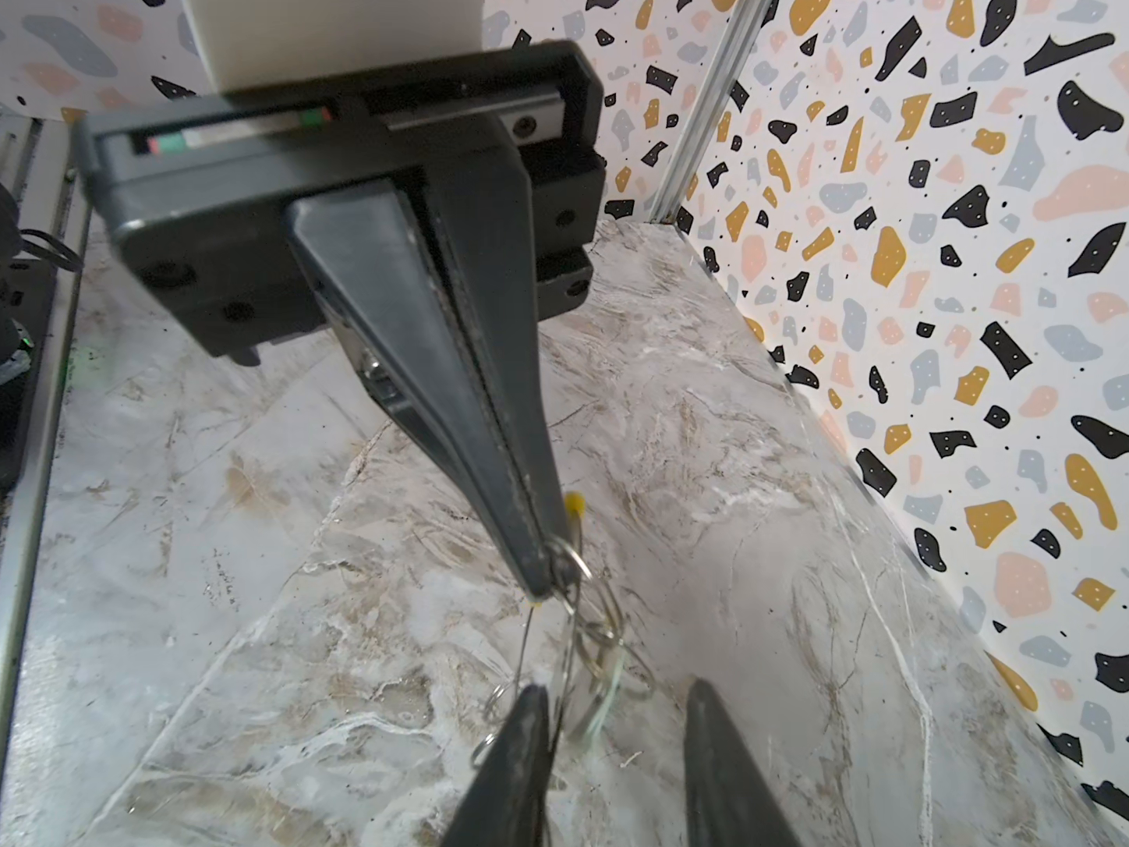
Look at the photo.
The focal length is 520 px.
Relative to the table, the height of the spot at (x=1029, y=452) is 0.148 m.
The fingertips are 0.286 m off the table.
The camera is 0.383 m above the table.
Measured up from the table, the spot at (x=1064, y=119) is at 0.362 m.
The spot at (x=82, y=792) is 0.000 m above the table.
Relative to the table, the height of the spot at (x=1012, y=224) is 0.279 m.
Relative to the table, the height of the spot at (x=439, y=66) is 0.337 m.
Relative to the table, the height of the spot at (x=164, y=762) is 0.000 m.
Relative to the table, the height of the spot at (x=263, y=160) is 0.323 m.
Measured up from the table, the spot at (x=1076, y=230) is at 0.305 m.
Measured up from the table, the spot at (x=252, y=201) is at 0.320 m.
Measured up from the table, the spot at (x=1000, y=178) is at 0.302 m.
